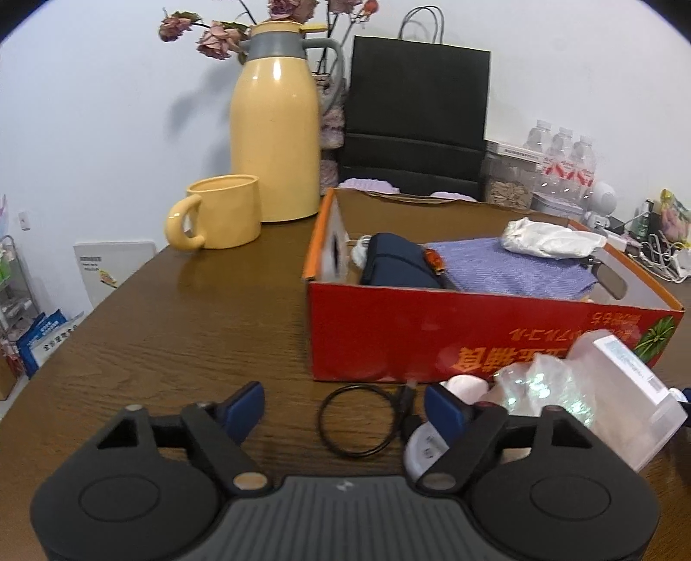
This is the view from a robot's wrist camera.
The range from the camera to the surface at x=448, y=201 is 13.7 inches.
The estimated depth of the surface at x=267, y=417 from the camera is 6.9 inches.
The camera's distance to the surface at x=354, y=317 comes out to 6.6 inches.
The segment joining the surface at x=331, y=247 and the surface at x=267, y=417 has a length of 5.4 inches.
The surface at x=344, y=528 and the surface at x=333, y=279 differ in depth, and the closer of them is the surface at x=344, y=528.
